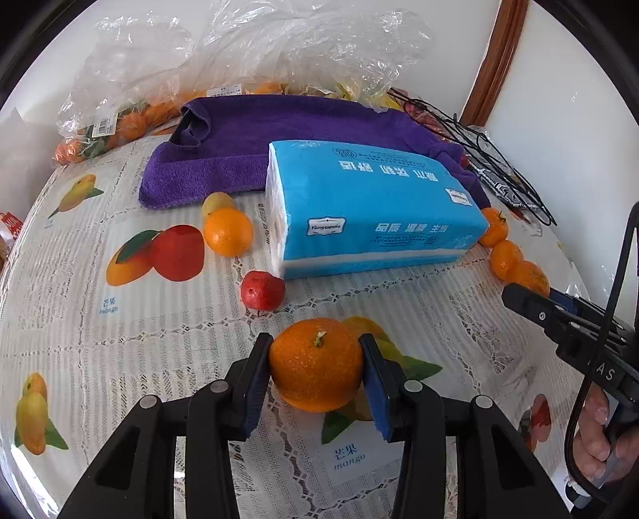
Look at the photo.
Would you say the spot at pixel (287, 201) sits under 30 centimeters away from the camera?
Yes.
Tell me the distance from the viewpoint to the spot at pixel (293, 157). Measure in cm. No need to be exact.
Around 14 centimeters.
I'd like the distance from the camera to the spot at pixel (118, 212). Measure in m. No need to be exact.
Its depth is about 0.16 meters.
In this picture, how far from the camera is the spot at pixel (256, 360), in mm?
Roughly 89 millimeters from the viewpoint.
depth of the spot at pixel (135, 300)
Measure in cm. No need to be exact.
I'd estimate 13 centimeters.
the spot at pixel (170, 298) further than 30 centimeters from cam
No.
